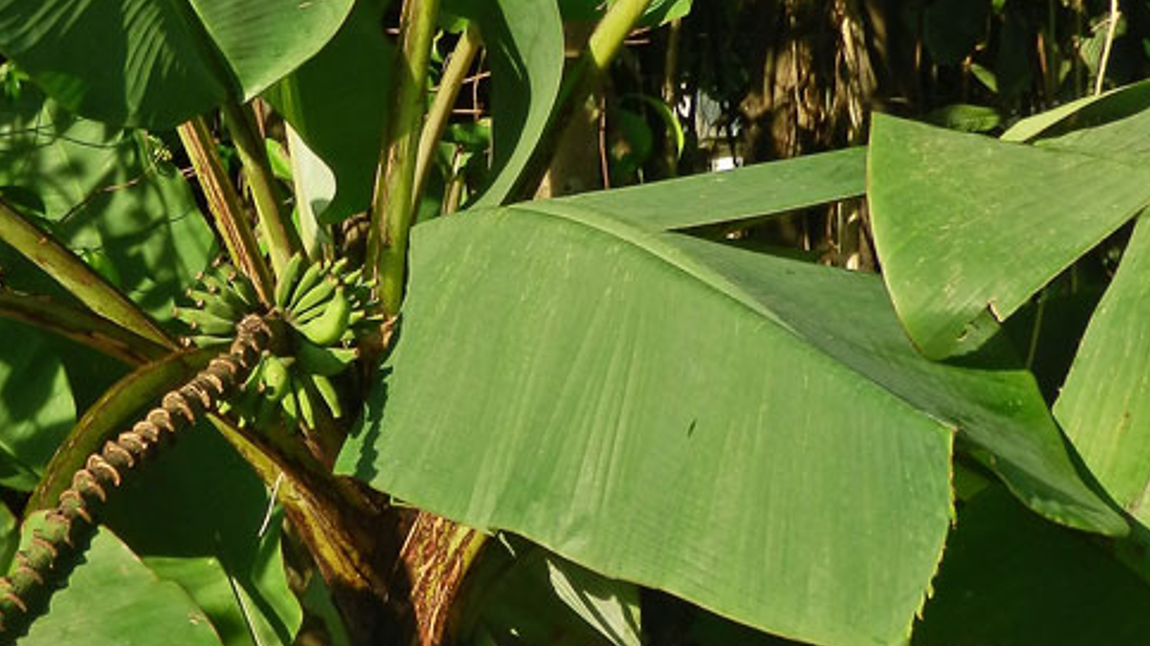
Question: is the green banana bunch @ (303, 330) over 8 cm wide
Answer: yes

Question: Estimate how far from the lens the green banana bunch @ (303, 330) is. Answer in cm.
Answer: 221.8 cm

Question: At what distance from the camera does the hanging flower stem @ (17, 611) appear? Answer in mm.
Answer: 2027 mm

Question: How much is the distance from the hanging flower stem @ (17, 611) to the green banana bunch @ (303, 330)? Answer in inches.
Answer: 13.1 in

